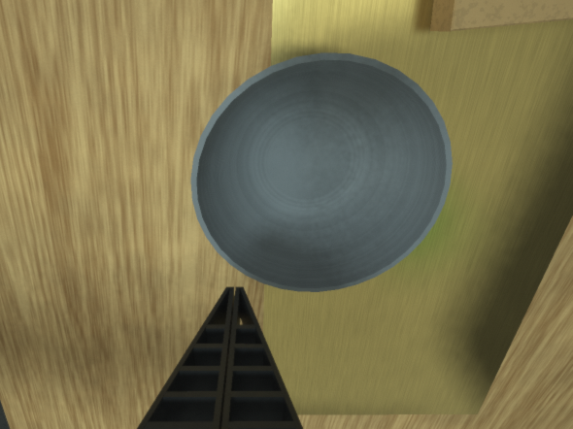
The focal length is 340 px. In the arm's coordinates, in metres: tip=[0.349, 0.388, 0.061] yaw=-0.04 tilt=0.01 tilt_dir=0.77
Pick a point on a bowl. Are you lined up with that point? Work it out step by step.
Bowl: pixel (321, 172)
Going straight down, the gripper lands at: (241, 219)
Error right in the picture ≈ 0.053 m
Error up in the picture ≈ 0.026 m
Picture right, in the arm's axes = (cos(yaw), sin(yaw)) = (cos(-0.04), sin(-0.04)) = (0.999, -0.040)
Picture up, in the arm's axes = (-sin(yaw), cos(yaw)) = (0.040, 0.999)
Move = error right × picture right + error up × picture up = 0.053 × (0.999, -0.040) + 0.026 × (0.040, 0.999) = (0.054, 0.024) m
New position = tip + move = (0.349, 0.388) + (0.054, 0.024) = (0.403, 0.412) m
Distance to move = √(0.054² + 0.024²) = 0.059 m
Lined up (within 0.02 m)? 0.059 ≥ 0.02, so no
